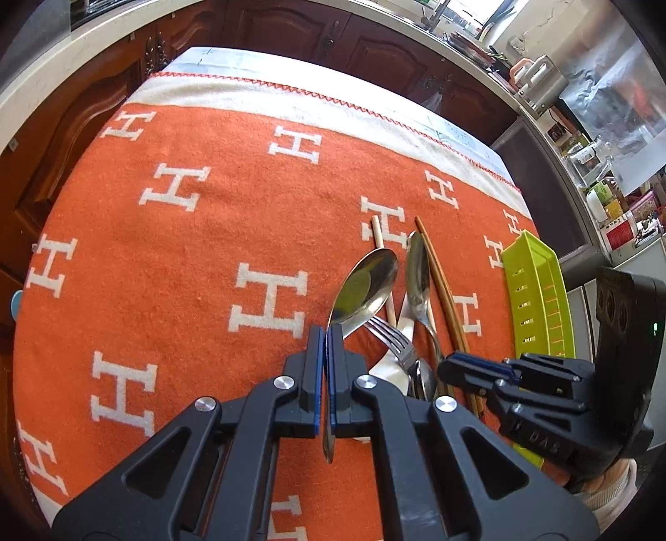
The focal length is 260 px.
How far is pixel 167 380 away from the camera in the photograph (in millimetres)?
114

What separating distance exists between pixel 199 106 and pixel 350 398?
0.275m

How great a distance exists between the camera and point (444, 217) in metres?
0.252

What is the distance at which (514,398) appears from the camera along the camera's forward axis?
9.9 centimetres

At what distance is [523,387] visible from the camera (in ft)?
0.428

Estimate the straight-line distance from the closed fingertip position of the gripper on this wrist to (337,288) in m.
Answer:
0.048

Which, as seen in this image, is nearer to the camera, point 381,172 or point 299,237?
point 299,237

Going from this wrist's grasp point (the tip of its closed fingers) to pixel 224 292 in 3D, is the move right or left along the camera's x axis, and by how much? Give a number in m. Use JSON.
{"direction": "left", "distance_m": 0.062}

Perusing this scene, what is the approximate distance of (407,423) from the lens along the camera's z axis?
0.056 metres

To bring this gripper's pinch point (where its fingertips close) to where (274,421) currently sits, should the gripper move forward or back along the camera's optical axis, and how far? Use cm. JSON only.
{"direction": "back", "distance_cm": 6.7}

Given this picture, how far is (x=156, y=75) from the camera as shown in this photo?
202 millimetres

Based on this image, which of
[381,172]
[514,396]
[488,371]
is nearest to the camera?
[514,396]

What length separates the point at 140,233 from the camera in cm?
13.9

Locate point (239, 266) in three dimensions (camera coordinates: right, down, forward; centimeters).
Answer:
(-5.5, 0.3, 15.7)

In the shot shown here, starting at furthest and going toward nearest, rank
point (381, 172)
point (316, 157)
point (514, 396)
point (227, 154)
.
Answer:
1. point (381, 172)
2. point (316, 157)
3. point (227, 154)
4. point (514, 396)

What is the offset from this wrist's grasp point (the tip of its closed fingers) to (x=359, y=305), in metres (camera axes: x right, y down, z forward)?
(0.019, -0.010, 0.011)

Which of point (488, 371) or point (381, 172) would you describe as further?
point (381, 172)

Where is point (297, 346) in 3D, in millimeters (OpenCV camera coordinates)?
(-17, 52, 150)

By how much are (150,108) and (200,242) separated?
6.94 inches

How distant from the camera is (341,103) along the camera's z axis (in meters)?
0.280

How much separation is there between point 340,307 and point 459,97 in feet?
3.190

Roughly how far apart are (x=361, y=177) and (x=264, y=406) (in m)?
0.211

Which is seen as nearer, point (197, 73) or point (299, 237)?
point (299, 237)

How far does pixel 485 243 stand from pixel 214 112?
33.3 cm

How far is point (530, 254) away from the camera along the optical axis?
0.223m

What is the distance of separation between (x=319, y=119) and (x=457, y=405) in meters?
0.278

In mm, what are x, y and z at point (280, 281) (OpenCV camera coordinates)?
(-29, 13, 163)
